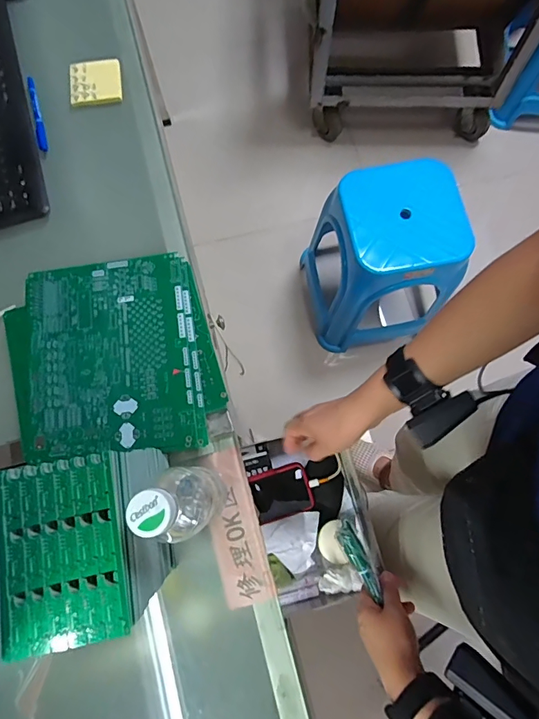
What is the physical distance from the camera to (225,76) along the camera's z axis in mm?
1505

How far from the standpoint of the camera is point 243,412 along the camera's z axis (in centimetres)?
125.3

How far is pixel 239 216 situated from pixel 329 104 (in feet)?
1.452

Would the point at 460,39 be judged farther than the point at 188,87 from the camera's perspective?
No

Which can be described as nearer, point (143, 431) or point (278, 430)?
point (143, 431)

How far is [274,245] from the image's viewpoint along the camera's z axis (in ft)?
4.796

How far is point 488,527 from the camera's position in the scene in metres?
0.373

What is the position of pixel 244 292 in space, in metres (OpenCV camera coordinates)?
(-0.084, -0.227, 1.443)

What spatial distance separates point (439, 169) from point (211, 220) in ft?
2.428

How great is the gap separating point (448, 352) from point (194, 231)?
116.4 centimetres

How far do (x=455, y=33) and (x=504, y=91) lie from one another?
24.0 centimetres

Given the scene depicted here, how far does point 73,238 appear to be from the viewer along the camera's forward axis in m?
0.721

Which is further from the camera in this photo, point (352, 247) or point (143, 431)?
point (352, 247)

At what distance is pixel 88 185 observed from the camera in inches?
27.14

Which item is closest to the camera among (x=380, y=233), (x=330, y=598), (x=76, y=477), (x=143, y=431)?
(x=76, y=477)

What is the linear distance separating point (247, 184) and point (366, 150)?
436 millimetres

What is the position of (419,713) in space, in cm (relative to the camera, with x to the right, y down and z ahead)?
(13.3, 31.4, 37.5)

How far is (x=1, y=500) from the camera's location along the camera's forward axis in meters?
0.319

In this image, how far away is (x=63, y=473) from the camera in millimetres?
323

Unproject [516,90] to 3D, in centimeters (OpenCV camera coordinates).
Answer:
(78.0, -85.0, 133.9)

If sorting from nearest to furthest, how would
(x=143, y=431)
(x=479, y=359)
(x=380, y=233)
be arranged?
(x=479, y=359), (x=143, y=431), (x=380, y=233)

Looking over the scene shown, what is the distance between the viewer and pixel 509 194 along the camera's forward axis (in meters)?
1.574

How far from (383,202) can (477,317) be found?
26.41 inches
